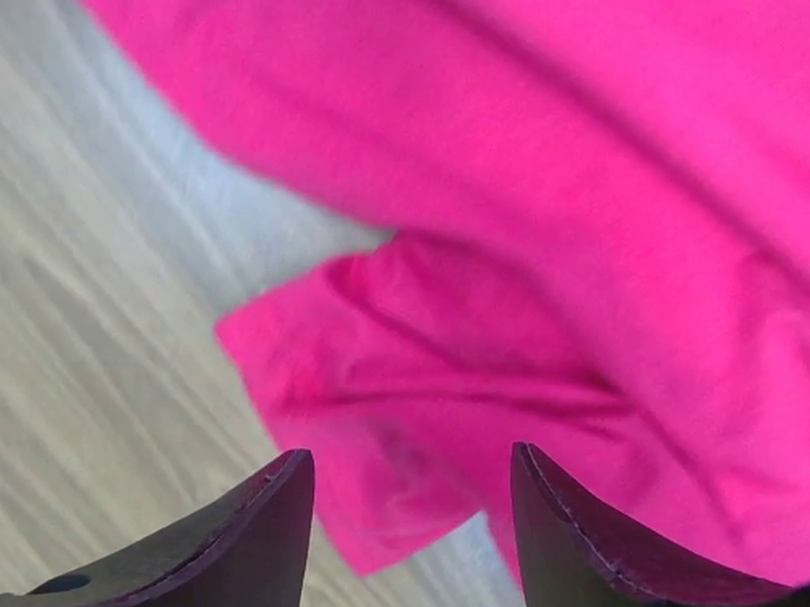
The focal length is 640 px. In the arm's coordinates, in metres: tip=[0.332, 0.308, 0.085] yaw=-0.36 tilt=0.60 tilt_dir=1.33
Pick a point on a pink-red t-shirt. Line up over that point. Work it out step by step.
Pink-red t-shirt: at (413, 405)
Where the gripper would land: (427, 403)
Error right in the picture ≈ -0.004 m
Error up in the picture ≈ 0.000 m
Picture right, in the arm's axes = (cos(yaw), sin(yaw)) = (cos(-0.36), sin(-0.36)) = (0.936, -0.352)
Picture up, in the arm's axes = (-sin(yaw), cos(yaw)) = (0.352, 0.936)
Move = error right × picture right + error up × picture up = -0.004 × (0.936, -0.352) + 0.000 × (0.352, 0.936) = (-0.004, 0.001) m
Target = tip + move = (0.332, 0.308) + (-0.004, 0.001) = (0.328, 0.309) m
Length of the move = √((-0.004)² + 0.001²) = 0.004 m
Lined up already (within 0.02 m)? 0.004 < 0.02, so yes
